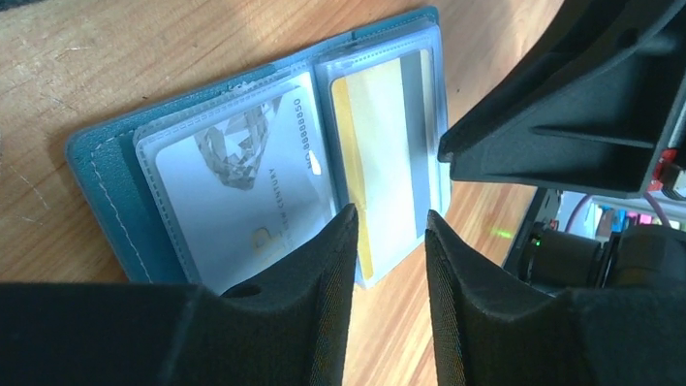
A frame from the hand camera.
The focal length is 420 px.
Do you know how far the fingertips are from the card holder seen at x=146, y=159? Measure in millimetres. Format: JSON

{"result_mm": 79}

